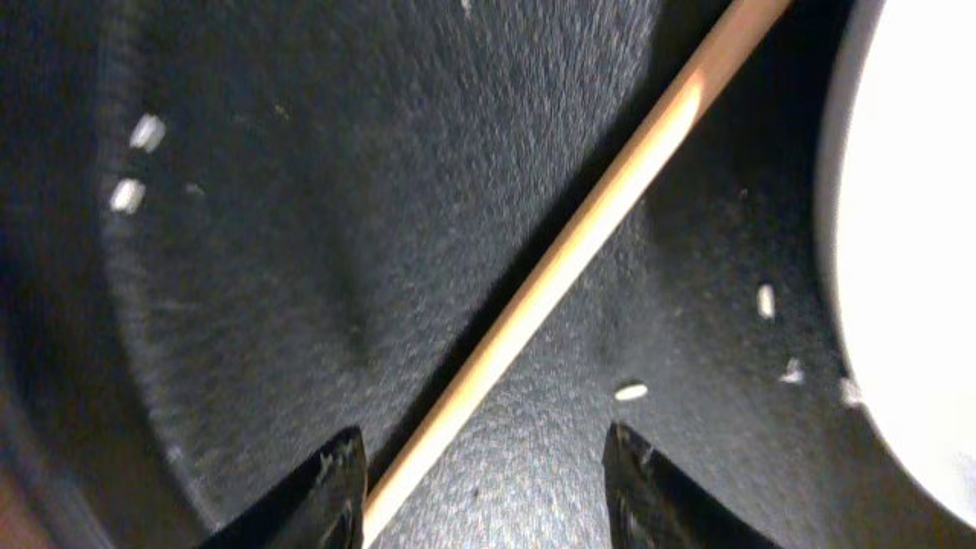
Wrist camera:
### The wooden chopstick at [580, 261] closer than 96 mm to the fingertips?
yes

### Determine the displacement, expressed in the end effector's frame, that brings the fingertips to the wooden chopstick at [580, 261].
right: 18 mm, up: 33 mm and forward: 14 mm

